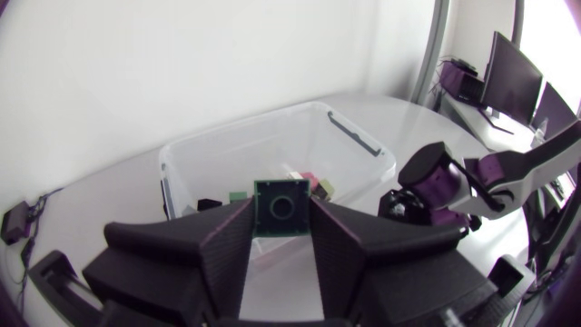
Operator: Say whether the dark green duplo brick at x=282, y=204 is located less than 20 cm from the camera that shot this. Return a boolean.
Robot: true
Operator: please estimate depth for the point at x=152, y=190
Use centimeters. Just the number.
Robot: 40.9
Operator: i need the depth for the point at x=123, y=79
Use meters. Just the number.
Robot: 0.373
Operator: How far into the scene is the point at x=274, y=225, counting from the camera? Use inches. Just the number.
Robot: 4.3
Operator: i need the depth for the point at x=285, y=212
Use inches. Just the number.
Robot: 4.3
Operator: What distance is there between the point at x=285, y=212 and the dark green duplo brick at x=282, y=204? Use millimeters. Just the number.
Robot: 4
